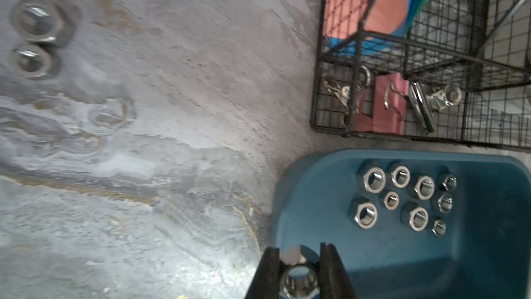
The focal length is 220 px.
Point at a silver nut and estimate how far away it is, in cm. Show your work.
Pixel: (39, 20)
Endpoints: (39, 43), (44, 0)
Span in pixels = √((44 - 39)² + (43 - 0)²) = 43 px
True span ≈ 2.5 cm
Depth = focal length × true span / span in pixels = 220 × 2.5 / 43 = 12.8 cm
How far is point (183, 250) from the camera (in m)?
0.17
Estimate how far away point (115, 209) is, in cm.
15.8
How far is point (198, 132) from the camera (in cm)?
17.2
